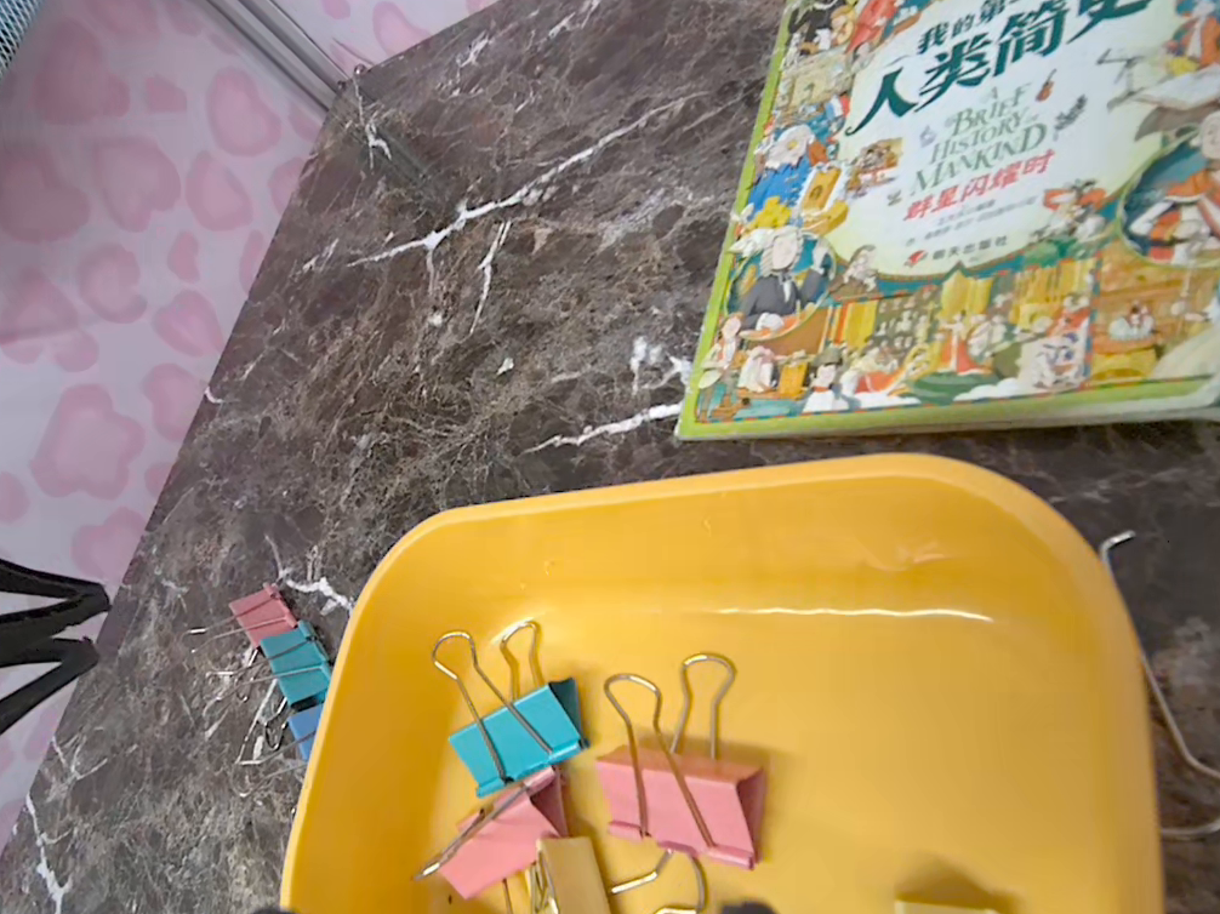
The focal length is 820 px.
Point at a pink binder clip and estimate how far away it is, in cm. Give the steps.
Location: (688, 804)
Edge pixels: (604, 788), (737, 758)
Apparent span = sqrt((737 - 604)^2 + (788 - 758)^2) = 136 px
Real span: about 4.3 cm
Distance from the camera = focal length * real span / apparent span = 820 * 4.3 / 136 = 25.9 cm
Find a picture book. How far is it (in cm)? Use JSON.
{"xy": [1052, 198], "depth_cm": 25.4}
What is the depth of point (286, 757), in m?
0.42
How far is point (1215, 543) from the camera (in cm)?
20.2
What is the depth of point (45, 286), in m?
0.65
